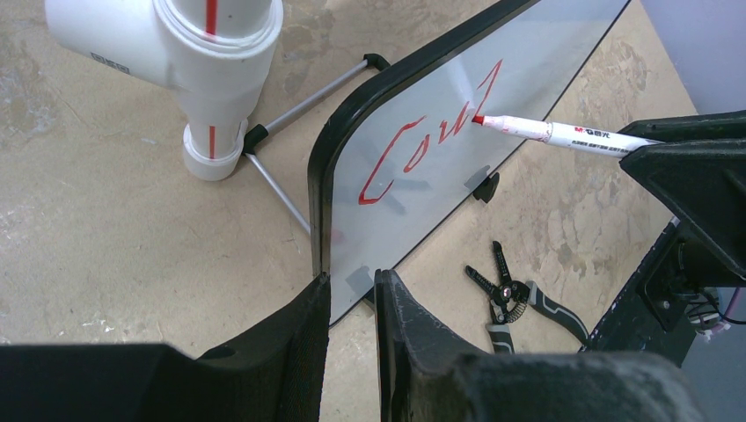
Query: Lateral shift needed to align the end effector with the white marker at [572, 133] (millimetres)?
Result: It comes to 90 millimetres to the right.
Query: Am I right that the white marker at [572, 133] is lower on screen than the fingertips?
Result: No.
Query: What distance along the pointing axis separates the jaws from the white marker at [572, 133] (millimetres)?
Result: Estimated 51 millimetres.
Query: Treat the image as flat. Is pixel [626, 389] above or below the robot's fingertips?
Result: In the image, pixel [626, 389] is below the robot's fingertips.
